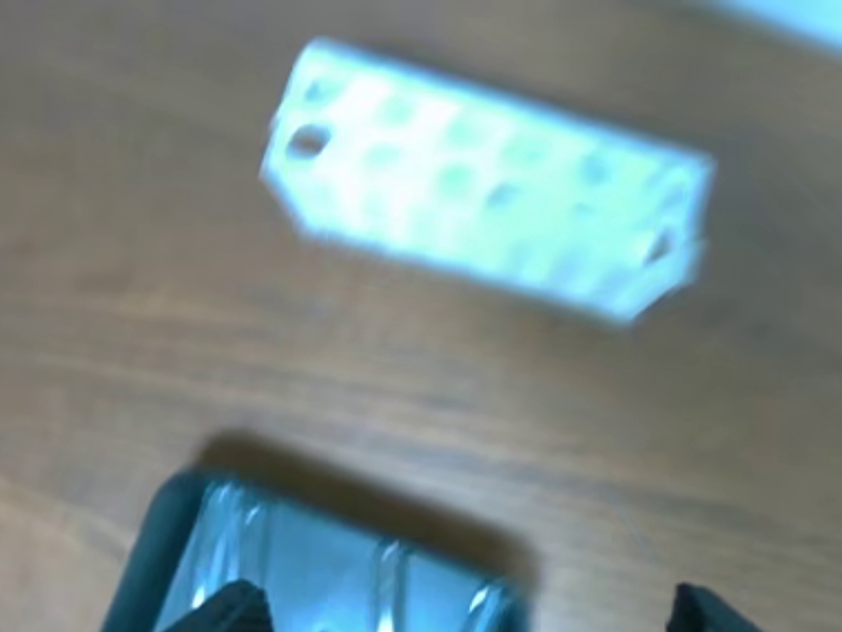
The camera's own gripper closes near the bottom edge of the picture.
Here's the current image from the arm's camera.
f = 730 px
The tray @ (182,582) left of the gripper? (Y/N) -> Y.
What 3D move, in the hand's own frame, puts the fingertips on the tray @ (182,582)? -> Left 0.144 meters / down 0.172 meters / forward 0.198 meters.
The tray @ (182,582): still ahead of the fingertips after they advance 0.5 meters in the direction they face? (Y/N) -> N.
